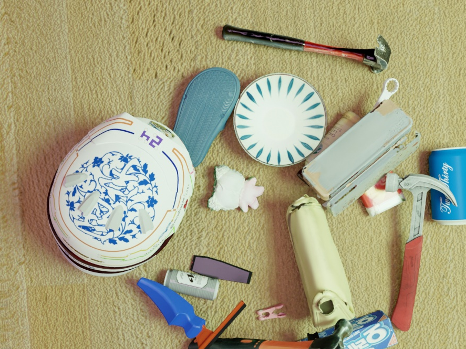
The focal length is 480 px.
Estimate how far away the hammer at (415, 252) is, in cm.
92.8
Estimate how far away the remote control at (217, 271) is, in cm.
98.0
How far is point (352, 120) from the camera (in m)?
0.918
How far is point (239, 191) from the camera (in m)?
0.942
